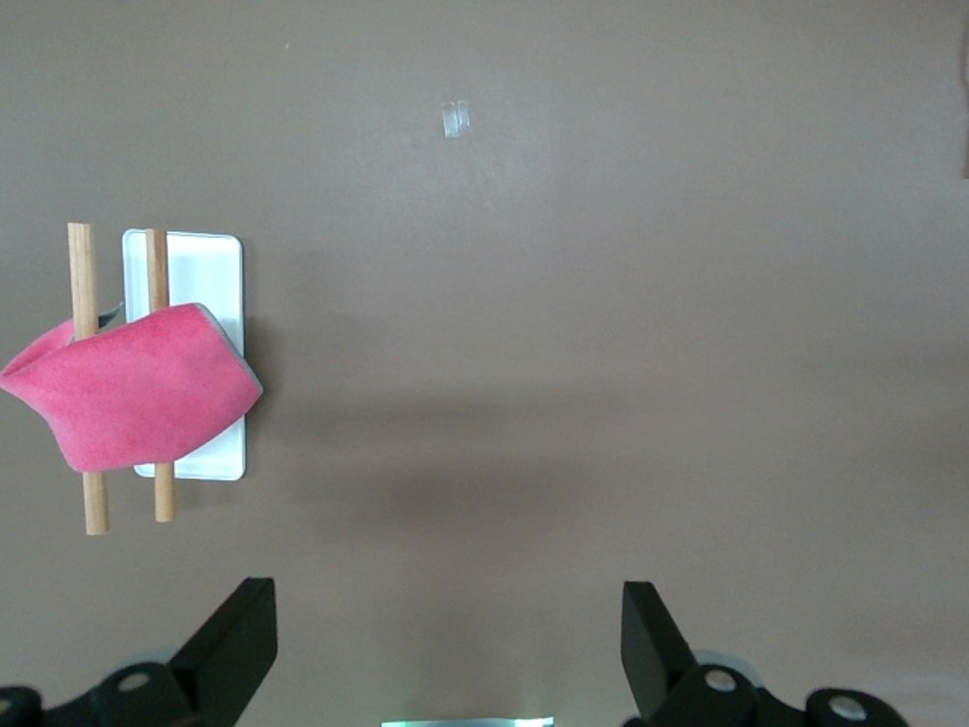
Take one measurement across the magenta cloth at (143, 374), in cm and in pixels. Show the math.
Actual span: about 14.2 cm
Edges: (56, 438), (216, 323)
Span in the image = sqrt((216 - 56)^2 + (438 - 323)^2) = 197 px
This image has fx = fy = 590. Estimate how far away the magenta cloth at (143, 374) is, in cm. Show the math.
Depth = focal length * actual span / span in the image = 590 * 14.2 / 197 = 42.5 cm
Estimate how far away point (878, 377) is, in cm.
60.1
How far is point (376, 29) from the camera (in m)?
0.518
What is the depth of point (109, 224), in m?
0.540
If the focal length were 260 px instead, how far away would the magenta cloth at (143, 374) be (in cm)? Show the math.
Depth = focal length * actual span / span in the image = 260 * 14.2 / 197 = 18.7 cm
